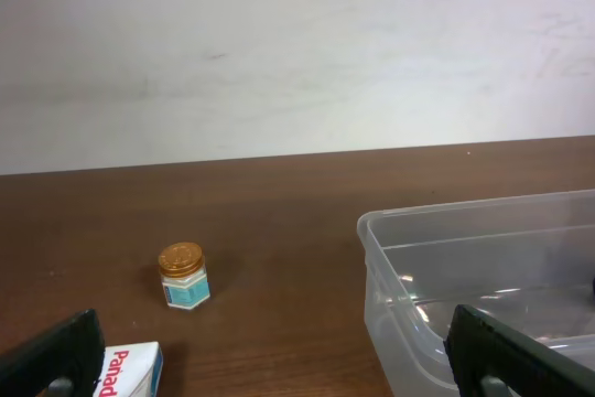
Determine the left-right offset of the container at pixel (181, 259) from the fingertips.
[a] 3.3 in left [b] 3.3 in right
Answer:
a
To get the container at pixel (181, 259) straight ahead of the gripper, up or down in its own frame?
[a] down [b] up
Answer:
a
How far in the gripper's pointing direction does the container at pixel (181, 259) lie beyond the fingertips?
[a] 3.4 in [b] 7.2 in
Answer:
b
